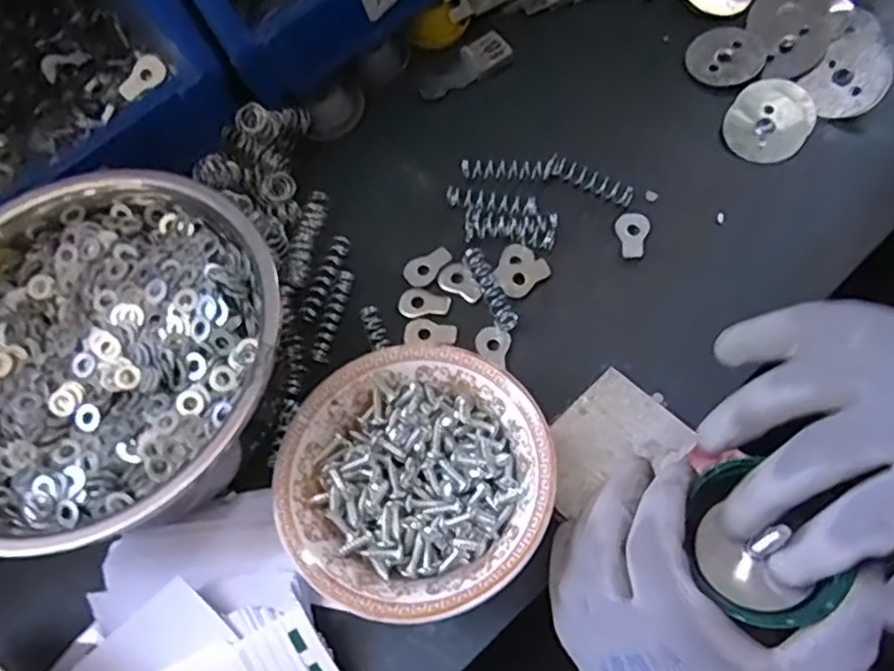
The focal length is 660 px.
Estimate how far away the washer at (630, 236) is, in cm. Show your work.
Edges: (632, 212), (632, 260)
True span ~ 2.6 cm
Span in the image = 260 - 212 = 48 px
Depth = focal length * true span / span in the image = 660 * 2.6 / 48 = 35.8 cm
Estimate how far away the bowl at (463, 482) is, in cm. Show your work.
Edges: (272, 484), (557, 484)
True span ~ 13.3 cm
Span in the image = 557 - 272 = 285 px
Depth = focal length * true span / span in the image = 660 * 13.3 / 285 = 30.8 cm
